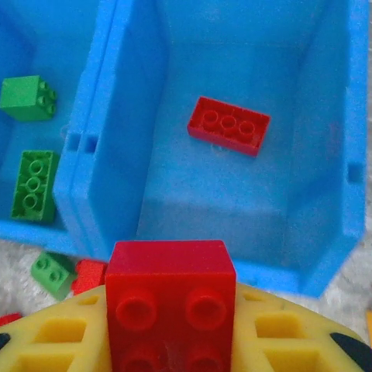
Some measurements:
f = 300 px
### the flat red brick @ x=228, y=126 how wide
Approx. 3.7 cm.

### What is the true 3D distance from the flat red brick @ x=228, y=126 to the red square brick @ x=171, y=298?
Approx. 21.4 cm.

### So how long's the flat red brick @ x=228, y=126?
Approx. 6.4 cm.

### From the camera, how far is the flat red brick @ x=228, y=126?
Approx. 26.3 cm.

